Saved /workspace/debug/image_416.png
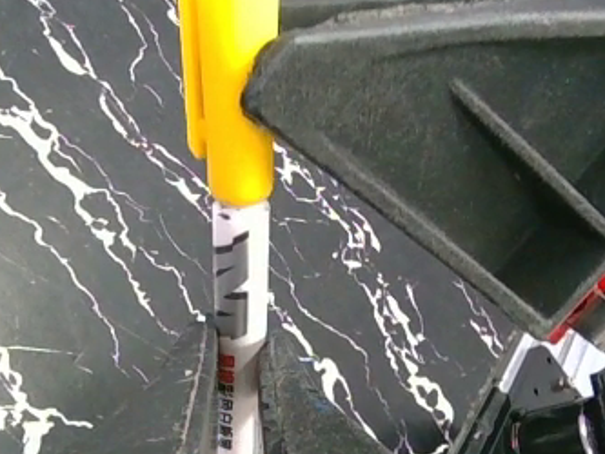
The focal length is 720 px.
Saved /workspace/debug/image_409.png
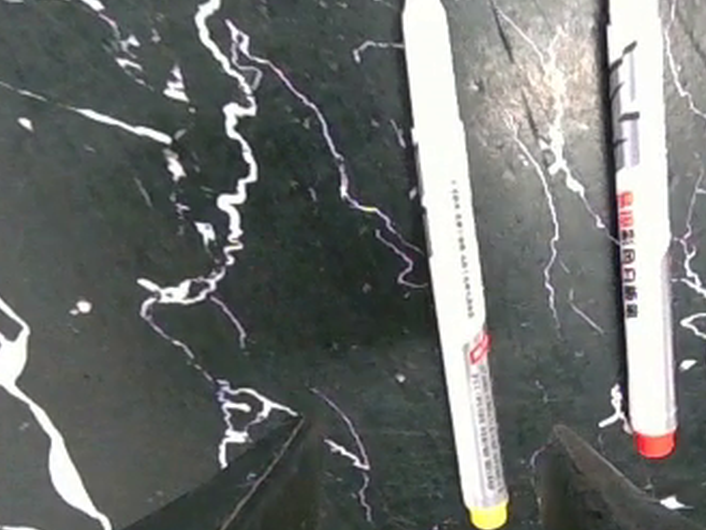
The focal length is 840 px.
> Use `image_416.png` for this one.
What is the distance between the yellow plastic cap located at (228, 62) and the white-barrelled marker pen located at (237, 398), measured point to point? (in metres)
about 0.067 meters
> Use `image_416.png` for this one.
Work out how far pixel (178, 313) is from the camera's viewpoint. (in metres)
about 0.374 meters
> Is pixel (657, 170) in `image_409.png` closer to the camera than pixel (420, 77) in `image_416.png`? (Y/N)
N
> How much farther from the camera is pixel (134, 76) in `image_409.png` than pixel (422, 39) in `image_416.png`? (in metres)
0.053 meters
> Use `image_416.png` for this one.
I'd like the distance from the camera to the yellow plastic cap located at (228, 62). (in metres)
about 0.105 meters
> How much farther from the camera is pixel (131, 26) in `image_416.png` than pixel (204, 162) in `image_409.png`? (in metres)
0.269 meters
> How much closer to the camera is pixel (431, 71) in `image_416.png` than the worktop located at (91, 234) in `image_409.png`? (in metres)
0.061 meters
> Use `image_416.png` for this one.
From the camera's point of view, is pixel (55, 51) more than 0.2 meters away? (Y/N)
Y
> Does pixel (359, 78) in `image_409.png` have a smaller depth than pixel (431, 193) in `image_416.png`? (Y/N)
N
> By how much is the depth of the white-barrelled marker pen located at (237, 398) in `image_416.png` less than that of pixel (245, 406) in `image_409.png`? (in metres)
0.056 meters
